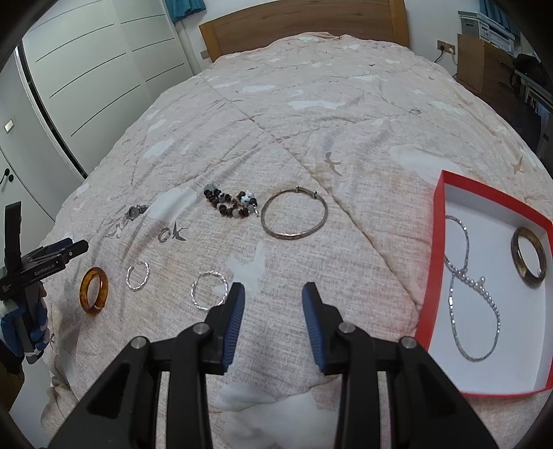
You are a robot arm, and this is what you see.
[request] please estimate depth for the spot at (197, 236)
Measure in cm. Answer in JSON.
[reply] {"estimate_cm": 22.9}
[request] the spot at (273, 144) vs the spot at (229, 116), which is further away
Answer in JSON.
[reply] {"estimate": "spot at (229, 116)"}
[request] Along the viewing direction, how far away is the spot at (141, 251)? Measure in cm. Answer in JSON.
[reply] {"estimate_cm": 23.8}
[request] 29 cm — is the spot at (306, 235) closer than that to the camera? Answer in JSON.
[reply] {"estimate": true}
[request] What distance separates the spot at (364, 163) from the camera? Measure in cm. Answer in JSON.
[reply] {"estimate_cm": 23.7}
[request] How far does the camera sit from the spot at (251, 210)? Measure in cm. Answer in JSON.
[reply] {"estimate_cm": 23.3}
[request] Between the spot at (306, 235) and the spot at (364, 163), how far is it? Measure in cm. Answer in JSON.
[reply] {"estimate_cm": 12.6}
